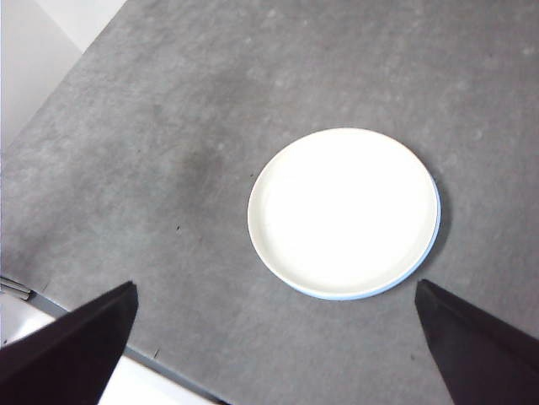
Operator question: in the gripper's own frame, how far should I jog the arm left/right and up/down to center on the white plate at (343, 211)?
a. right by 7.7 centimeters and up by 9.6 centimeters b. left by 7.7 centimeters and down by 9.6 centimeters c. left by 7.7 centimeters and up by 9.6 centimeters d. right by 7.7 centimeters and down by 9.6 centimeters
d.
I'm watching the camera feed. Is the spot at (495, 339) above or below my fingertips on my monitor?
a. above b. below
b.
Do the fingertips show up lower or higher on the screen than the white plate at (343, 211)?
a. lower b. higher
a.
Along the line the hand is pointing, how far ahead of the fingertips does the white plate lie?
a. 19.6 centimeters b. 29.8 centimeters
b.
